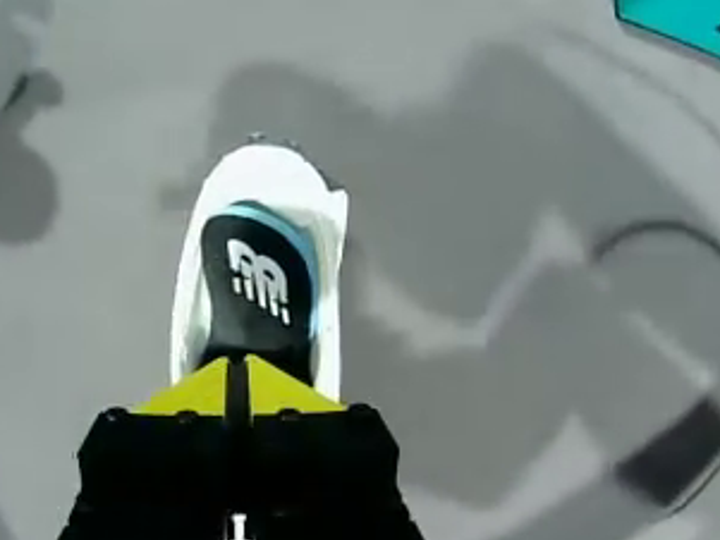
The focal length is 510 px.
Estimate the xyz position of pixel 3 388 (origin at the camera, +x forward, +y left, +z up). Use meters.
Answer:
(0.313, 0.262, -0.105)

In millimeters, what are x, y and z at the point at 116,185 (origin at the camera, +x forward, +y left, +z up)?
(311, 164, 55)

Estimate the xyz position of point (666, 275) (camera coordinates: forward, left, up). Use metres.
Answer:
(0.370, -0.258, -0.017)

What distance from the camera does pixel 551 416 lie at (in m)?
0.367

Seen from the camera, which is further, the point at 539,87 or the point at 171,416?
the point at 539,87

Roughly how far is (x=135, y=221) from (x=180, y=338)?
12.0 centimetres

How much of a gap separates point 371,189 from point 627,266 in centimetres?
21.6

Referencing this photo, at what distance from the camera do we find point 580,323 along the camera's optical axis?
362mm

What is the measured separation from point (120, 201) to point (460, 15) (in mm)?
275

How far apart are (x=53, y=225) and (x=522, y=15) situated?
14.85 inches

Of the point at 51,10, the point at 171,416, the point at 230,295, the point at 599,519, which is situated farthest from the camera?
the point at 599,519

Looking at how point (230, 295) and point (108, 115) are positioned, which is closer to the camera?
point (230, 295)

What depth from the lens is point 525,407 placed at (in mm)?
363

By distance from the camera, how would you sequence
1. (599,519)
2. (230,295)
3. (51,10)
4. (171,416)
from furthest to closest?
(599,519) → (51,10) → (230,295) → (171,416)

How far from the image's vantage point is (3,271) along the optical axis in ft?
1.002

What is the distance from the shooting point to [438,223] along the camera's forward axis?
1.116 ft

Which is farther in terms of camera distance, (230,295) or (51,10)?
(51,10)

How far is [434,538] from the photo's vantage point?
1.202ft

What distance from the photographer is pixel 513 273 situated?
1.150 feet

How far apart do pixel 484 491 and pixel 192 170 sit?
1.067 ft

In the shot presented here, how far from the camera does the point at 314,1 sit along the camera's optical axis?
1.031 feet

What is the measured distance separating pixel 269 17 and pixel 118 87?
0.384 ft

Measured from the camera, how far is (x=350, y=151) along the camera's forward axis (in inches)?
12.91
